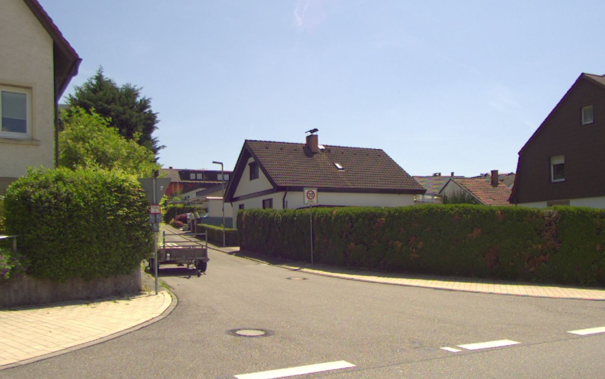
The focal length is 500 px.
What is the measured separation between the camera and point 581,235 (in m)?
16.2

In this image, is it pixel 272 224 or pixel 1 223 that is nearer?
pixel 1 223

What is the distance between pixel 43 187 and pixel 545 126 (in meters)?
28.0

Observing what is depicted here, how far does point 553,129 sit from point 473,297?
2106cm

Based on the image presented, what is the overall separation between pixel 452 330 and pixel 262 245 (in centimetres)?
1761

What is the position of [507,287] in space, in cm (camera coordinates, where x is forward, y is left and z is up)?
(1412, -559, -262)

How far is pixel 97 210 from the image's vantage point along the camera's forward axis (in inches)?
409

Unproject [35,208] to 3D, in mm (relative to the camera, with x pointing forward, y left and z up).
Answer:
(9285, 5180, -340)

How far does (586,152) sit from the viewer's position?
27881 millimetres

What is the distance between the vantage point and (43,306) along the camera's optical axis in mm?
8733

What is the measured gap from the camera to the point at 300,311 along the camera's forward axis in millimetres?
9267

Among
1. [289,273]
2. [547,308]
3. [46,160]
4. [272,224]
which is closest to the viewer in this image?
[547,308]

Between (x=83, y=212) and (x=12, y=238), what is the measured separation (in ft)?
4.71

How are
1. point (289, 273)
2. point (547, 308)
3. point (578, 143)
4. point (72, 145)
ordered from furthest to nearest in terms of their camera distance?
point (578, 143) → point (289, 273) → point (72, 145) → point (547, 308)

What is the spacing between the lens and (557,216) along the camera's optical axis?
16.5 meters

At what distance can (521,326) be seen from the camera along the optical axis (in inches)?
332

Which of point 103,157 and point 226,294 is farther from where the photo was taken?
point 103,157

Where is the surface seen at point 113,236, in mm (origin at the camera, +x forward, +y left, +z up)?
(10783, 4220, -996)

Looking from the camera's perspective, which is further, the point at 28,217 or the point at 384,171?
the point at 384,171

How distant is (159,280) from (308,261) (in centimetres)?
816

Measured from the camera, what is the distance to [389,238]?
17.9 meters

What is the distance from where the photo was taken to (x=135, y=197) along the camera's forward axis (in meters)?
11.6

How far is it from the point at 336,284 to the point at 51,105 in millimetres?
8953
